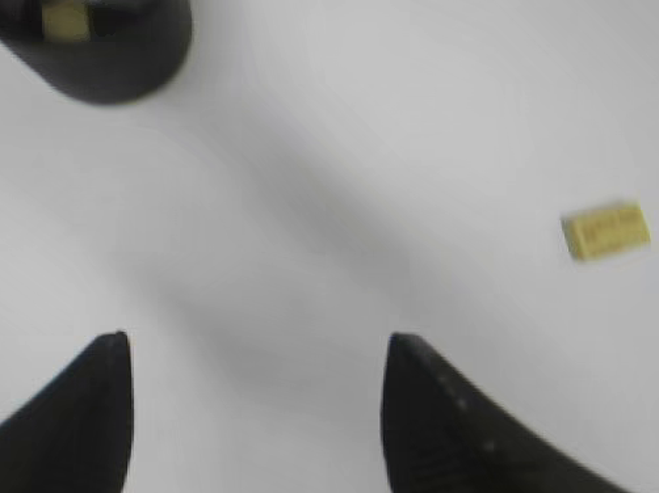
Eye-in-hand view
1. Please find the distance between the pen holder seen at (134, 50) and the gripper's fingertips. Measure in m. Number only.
0.158
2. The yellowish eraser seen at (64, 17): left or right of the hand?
left
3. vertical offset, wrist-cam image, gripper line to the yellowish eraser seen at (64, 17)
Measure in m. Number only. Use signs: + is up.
0.053
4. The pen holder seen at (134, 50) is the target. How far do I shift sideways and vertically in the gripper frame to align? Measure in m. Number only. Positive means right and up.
(-0.043, 0.044)
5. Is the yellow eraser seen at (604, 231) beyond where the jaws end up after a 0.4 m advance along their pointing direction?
No
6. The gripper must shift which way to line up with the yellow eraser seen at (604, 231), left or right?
right
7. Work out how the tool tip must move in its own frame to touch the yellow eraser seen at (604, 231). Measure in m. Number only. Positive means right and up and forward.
(0.159, -0.039, 0.171)
